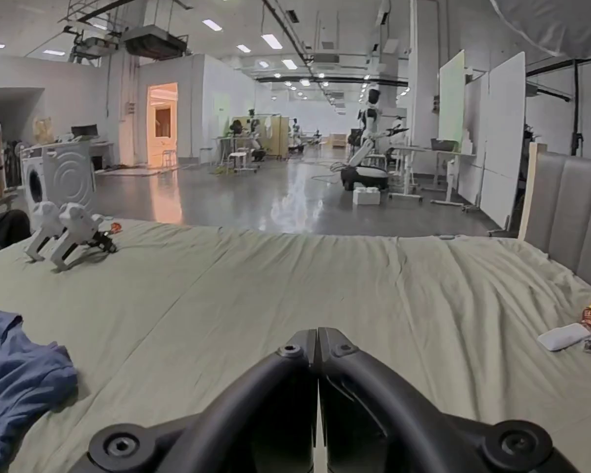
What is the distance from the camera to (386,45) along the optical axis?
17.938 ft

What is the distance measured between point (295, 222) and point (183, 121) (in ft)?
17.172

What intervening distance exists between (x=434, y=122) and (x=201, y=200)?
14.596ft

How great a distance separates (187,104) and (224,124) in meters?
1.124

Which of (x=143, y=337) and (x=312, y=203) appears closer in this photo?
(x=143, y=337)

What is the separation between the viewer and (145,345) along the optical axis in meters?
0.426

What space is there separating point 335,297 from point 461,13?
7.040 meters

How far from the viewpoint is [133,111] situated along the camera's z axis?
619.5 cm

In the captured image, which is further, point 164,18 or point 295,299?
point 164,18

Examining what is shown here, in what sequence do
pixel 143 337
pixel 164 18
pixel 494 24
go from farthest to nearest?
1. pixel 164 18
2. pixel 494 24
3. pixel 143 337

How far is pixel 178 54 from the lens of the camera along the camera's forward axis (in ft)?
18.867

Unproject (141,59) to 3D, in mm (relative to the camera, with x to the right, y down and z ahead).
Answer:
(-4354, -4651, 5853)

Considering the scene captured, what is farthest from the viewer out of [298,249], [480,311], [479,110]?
[479,110]

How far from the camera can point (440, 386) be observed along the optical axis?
0.339 m

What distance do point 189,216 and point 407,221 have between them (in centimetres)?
237.4

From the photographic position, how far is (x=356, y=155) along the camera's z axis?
12.686 ft

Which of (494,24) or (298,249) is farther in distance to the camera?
(494,24)

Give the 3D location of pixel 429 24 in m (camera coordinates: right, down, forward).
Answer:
(2.625, -4.253, 4.054)

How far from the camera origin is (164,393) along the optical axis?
339 mm

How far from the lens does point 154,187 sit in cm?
437.5

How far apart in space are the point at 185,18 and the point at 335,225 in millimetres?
6643

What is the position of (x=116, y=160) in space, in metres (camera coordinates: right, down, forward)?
(-4.646, -1.811, 6.076)

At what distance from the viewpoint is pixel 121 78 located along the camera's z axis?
18.021ft
